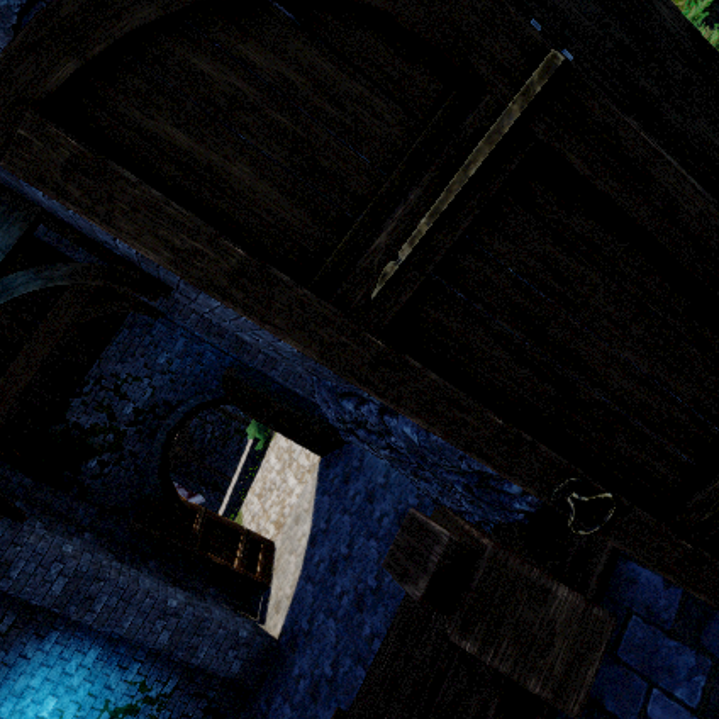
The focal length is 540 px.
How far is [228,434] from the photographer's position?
3570 centimetres

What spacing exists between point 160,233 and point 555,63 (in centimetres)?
84

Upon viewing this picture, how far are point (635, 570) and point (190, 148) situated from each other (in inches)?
94.6

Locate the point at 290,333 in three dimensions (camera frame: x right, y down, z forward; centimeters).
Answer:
(-15, -6, 121)

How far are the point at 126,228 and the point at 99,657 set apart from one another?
1154 cm

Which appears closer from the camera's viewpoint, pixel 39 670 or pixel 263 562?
pixel 39 670

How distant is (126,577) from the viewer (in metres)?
10.4

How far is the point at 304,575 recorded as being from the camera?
39.4 ft

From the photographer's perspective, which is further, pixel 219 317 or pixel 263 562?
pixel 263 562

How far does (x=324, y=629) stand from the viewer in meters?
10.2

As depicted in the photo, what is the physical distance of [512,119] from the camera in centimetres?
102

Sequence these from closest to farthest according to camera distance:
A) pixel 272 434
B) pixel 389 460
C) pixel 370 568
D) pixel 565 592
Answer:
pixel 565 592, pixel 389 460, pixel 370 568, pixel 272 434

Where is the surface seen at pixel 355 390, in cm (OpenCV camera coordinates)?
(-3, 26, 498)

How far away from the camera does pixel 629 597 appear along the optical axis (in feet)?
7.71

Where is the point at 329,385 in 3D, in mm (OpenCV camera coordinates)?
(-294, 237, 5532)

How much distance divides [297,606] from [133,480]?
16.0 feet

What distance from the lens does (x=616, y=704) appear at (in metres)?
2.20

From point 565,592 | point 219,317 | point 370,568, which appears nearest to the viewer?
point 565,592

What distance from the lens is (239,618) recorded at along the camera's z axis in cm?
1153

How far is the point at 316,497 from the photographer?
13.7 meters

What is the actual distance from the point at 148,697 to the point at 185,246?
1199 cm

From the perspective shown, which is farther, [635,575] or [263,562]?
[263,562]

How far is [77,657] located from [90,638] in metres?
0.35
